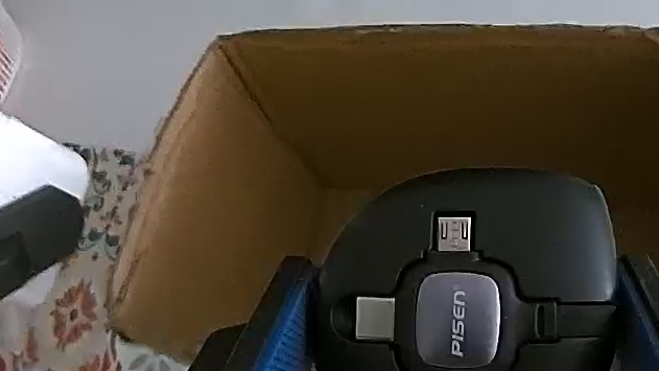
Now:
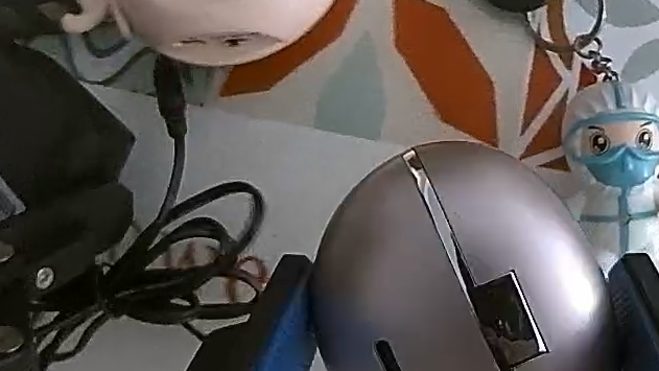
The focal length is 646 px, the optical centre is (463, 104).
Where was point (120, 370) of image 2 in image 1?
out of view
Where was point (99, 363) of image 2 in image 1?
out of view
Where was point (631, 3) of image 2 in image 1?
out of view
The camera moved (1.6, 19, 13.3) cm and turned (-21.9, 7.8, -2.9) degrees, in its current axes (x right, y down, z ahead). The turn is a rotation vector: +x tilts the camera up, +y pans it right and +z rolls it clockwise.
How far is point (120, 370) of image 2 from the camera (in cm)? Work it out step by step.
Same point in image 1: out of view, so can't triangulate
Depth ≈ 16.7 cm
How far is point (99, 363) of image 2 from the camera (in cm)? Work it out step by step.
Same point in image 1: out of view, so can't triangulate
Depth ≈ 16.8 cm
